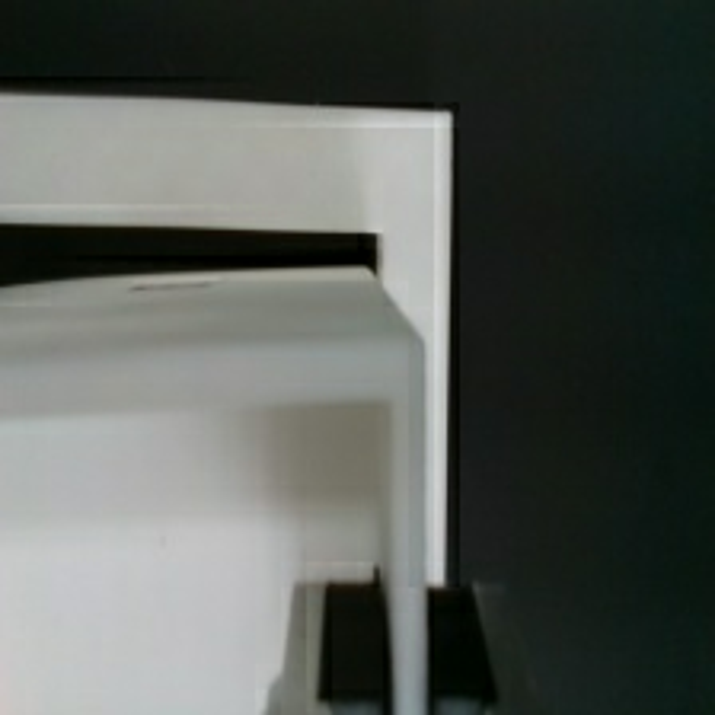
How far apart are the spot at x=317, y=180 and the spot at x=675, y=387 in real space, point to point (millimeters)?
Straight line: 139 millimeters.
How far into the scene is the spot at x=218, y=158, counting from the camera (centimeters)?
I'd say 14.4 centimeters.
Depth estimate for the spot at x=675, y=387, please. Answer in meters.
Estimated at 0.186 meters.
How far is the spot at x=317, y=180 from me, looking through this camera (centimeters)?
It's about 14.6 centimeters away.
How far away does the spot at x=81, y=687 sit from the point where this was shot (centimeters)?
14.0 centimeters from the camera.
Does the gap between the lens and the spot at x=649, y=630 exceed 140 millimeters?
Yes.
